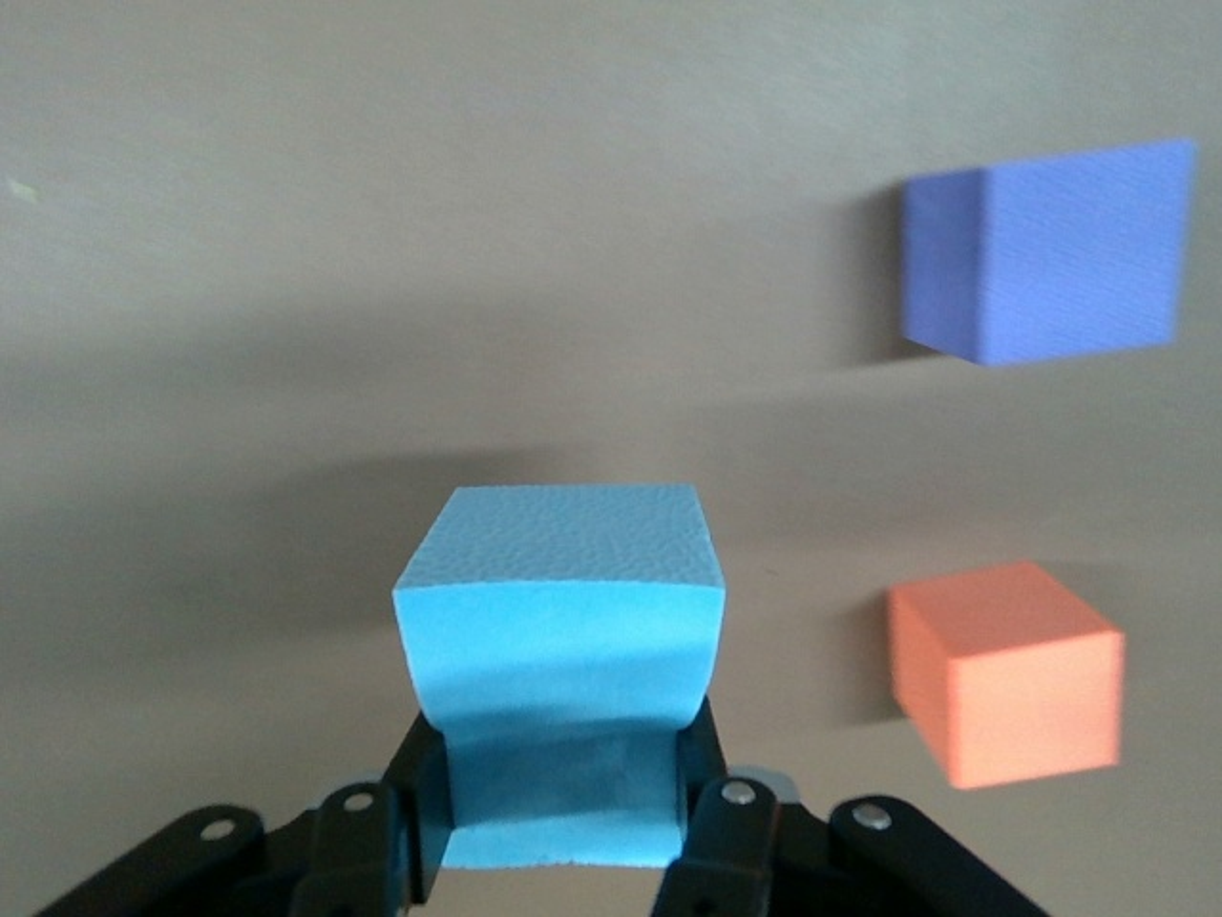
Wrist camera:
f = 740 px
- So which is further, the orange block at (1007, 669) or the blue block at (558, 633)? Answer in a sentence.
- The orange block is further away.
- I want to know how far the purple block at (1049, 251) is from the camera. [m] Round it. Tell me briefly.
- Estimated at 0.22 m.
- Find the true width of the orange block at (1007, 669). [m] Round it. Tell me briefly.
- About 0.09 m across.
